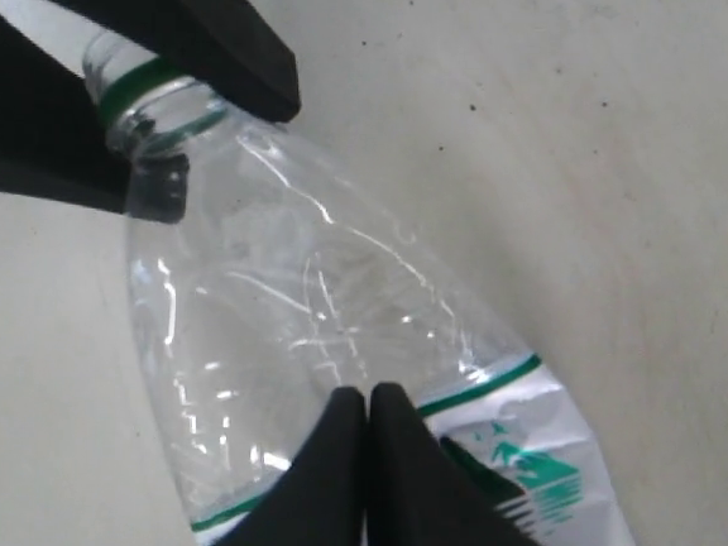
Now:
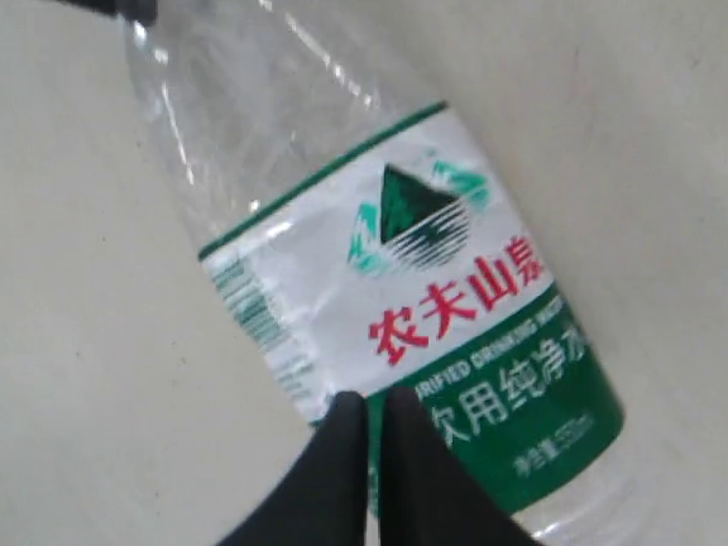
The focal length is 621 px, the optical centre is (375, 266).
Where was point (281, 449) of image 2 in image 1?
out of view
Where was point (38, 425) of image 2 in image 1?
out of view
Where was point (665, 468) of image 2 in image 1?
out of view
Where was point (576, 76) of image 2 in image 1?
out of view
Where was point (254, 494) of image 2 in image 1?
out of view
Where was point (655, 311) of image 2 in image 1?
out of view
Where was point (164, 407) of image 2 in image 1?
out of view
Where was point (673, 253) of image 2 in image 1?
out of view
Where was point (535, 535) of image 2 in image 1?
out of view
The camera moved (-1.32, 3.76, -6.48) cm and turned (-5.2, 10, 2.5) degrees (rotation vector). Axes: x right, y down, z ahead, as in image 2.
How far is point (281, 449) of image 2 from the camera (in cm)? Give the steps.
Same point in image 1: out of view, so can't triangulate
Depth: about 21.8 cm
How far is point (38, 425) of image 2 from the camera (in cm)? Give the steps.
Same point in image 1: out of view, so can't triangulate
Depth: about 25.0 cm
